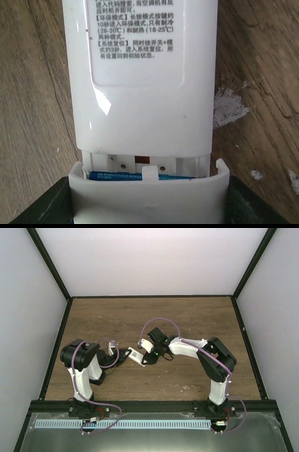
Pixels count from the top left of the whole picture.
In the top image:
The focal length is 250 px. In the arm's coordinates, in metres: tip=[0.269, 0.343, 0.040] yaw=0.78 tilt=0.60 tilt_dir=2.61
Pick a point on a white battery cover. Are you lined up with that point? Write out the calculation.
White battery cover: pixel (149, 211)
Going straight down, the gripper lands at: (161, 192)
Offset right in the image ≈ -0.001 m
Offset up in the image ≈ -0.003 m
Image right, in the arm's axes = (cos(yaw), sin(yaw)) = (cos(0.78), sin(0.78)) = (0.711, 0.703)
Image up, in the arm's axes = (-sin(yaw), cos(yaw)) = (-0.703, 0.711)
Move = offset right * image right + offset up * image up = -0.001 * (0.711, 0.703) + (-0.003) * (-0.703, 0.711) = (0.001, -0.003) m
New position = tip + move = (0.269, 0.343) + (0.001, -0.003) = (0.270, 0.340) m
Length of the move = sqrt(0.001^2 + (-0.003)^2) = 0.003 m
Lined up (within 0.02 m)? 0.003 < 0.02, so yes
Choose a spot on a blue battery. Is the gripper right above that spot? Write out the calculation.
Blue battery: pixel (117, 175)
Going straight down, the gripper lands at: (161, 192)
Offset right in the image ≈ -0.016 m
Offset up in the image ≈ 0.006 m
Image right, in the arm's axes = (cos(yaw), sin(yaw)) = (cos(0.78), sin(0.78)) = (0.711, 0.703)
Image up, in the arm's axes = (-sin(yaw), cos(yaw)) = (-0.703, 0.711)
Move = offset right * image right + offset up * image up = -0.016 * (0.711, 0.703) + 0.006 * (-0.703, 0.711) = (-0.016, -0.007) m
New position = tip + move = (0.269, 0.343) + (-0.016, -0.007) = (0.253, 0.336) m
Length of the move = sqrt((-0.016)^2 + (-0.007)^2) = 0.017 m
Lined up (within 0.02 m)? 0.017 < 0.02, so yes
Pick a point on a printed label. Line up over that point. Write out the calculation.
Printed label: pixel (138, 23)
Going straight down, the gripper lands at: (161, 192)
Offset right in the image ≈ -0.004 m
Offset up in the image ≈ 0.057 m
Image right, in the arm's axes = (cos(yaw), sin(yaw)) = (cos(0.78), sin(0.78)) = (0.711, 0.703)
Image up, in the arm's axes = (-sin(yaw), cos(yaw)) = (-0.703, 0.711)
Move = offset right * image right + offset up * image up = -0.004 * (0.711, 0.703) + 0.057 * (-0.703, 0.711) = (-0.043, 0.038) m
New position = tip + move = (0.269, 0.343) + (-0.043, 0.038) = (0.226, 0.381) m
Length of the move = sqrt((-0.043)^2 + 0.038^2) = 0.057 m
Lined up already (within 0.02 m)? 0.057 >= 0.02, so no
